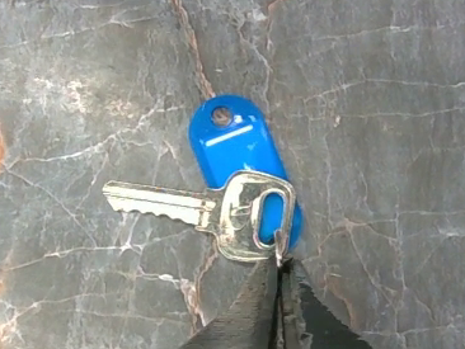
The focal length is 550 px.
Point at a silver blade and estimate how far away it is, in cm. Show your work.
Location: (182, 206)
Edge pixels: (106, 196), (212, 211)
Span in the image = √((212 − 106)² + (211 − 196)²) = 107 px
Actual span ≈ 3.0 cm
Depth = focal length × actual span ÷ span in the image = 550 × 3.0 ÷ 107 = 15.4 cm
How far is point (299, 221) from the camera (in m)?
0.16
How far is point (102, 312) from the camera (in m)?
0.15
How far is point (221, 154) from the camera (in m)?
0.15
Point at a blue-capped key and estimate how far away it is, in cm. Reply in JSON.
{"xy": [230, 136], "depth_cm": 15.2}
